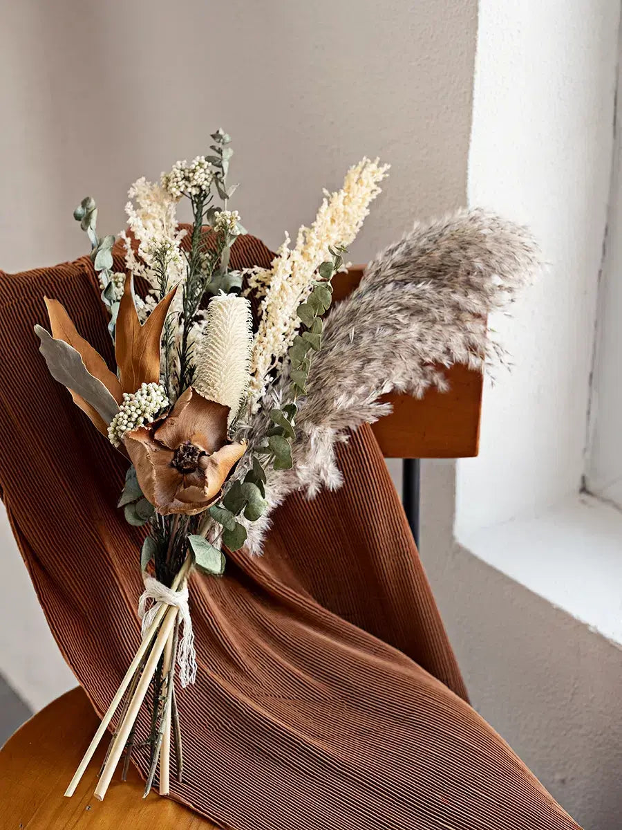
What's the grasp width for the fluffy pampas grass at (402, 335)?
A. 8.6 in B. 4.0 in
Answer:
B.
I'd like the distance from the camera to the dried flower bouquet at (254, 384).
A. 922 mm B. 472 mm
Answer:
A.
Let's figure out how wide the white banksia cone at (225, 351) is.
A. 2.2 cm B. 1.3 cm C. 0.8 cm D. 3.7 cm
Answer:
D.
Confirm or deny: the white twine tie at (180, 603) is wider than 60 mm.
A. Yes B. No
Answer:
B.
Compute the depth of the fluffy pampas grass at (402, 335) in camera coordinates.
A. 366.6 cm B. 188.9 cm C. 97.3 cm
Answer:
C.
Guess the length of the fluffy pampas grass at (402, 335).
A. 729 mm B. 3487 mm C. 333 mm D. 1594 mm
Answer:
C.
